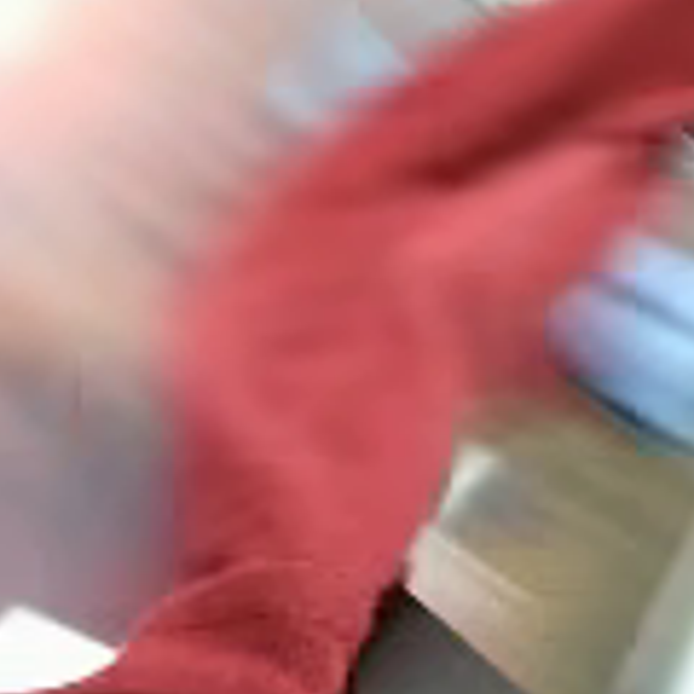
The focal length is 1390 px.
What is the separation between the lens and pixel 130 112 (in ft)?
3.132

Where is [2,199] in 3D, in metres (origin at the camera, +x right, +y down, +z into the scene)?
(-0.213, -0.091, 0.857)

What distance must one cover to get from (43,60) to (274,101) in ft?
0.558

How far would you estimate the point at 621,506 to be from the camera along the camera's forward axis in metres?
0.875

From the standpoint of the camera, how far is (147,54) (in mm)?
1004

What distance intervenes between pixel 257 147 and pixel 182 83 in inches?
2.94

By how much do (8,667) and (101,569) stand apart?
0.246 ft

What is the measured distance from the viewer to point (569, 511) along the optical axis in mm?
856

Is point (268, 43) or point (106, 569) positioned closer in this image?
point (106, 569)

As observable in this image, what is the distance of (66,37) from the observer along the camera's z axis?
3.224 ft

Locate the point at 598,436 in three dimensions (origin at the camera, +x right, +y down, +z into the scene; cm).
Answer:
(16.4, 5.9, 90.9)

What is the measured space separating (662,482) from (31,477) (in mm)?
407

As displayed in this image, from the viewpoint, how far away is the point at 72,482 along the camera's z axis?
2.436 feet

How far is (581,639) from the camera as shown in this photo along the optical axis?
79.3 cm

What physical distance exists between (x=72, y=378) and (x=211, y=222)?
172 millimetres

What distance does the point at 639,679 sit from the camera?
0.787 metres

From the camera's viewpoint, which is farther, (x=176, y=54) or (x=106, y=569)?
(x=176, y=54)

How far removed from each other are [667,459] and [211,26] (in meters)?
0.466

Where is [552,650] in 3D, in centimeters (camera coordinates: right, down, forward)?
(11.5, 17.1, 78.0)

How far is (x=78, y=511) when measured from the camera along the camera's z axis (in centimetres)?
73.2
